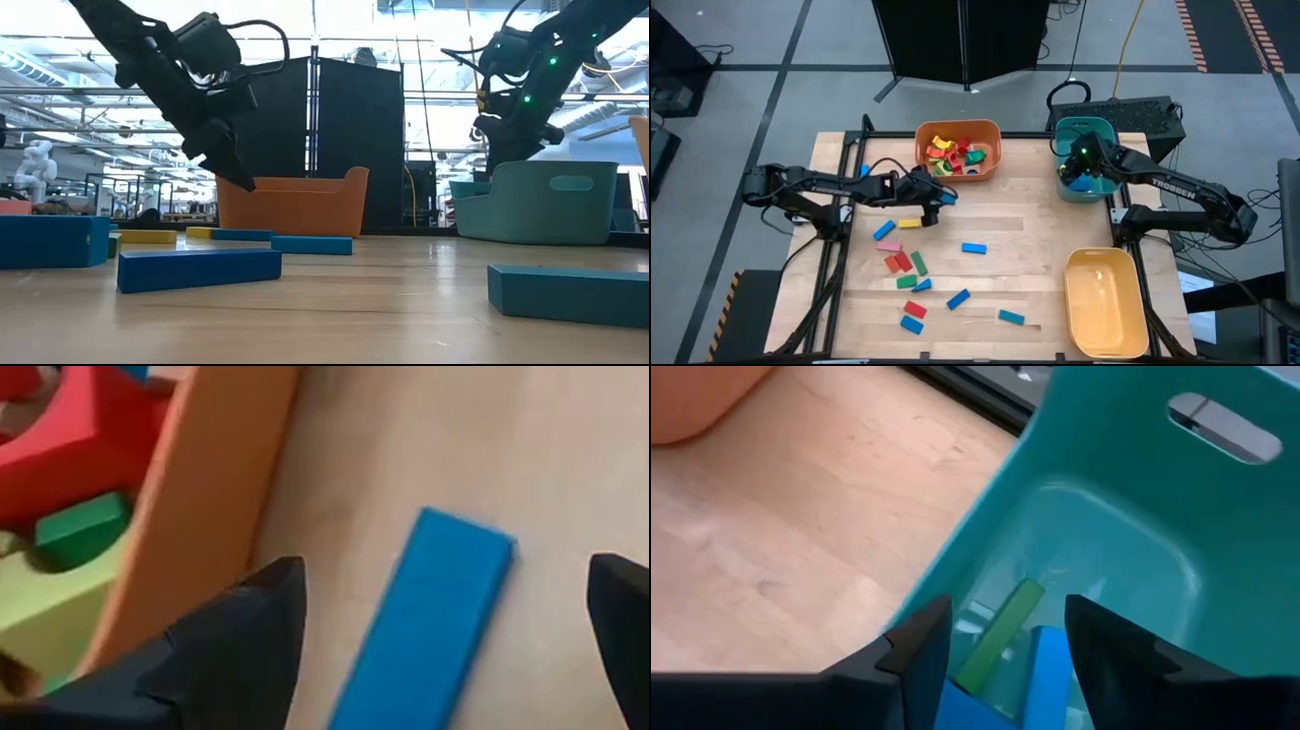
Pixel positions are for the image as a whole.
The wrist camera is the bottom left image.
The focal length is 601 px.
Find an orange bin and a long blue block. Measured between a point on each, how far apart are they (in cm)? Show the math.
Orange bin: at (220, 428), depth ≈ 15.3 cm
Long blue block: at (415, 659), depth ≈ 16.5 cm
Gap in the image plane ≈ 8.0 cm
Depth gap = 16.5 - 15.3 = 1.2 cm
Distance = √(gap in the image plane² + depth gap²) = √(8.0² + 1.2²) = 8.1 cm
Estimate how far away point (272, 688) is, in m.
0.086
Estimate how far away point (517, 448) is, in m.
0.194
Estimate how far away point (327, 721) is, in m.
0.177
